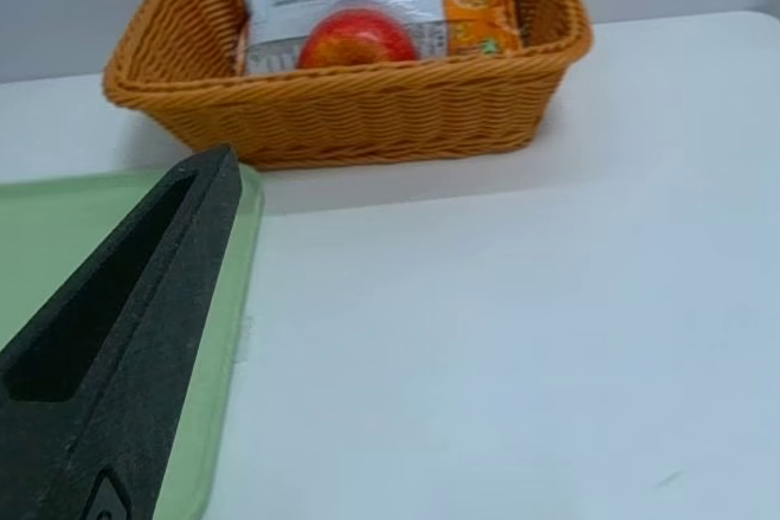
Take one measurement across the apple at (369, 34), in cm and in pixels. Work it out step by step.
Actual size ≈ 6.2 cm
Edge pixels: (307, 39), (406, 32)
Size in pixels = √((406 - 307)² + (39 - 32)²) = 99 px
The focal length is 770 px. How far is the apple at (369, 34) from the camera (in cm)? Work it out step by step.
Distance = focal length × actual size / size in pixels = 770 × 6.2 / 99 = 48.2 cm
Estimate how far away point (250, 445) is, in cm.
35.2
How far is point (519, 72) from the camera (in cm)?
43.2
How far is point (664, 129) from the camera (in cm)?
51.6
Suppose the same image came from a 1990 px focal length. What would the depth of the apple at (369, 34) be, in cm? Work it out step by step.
Distance = focal length × actual size / size in pixels = 1990 × 6.2 / 99 = 124.6 cm
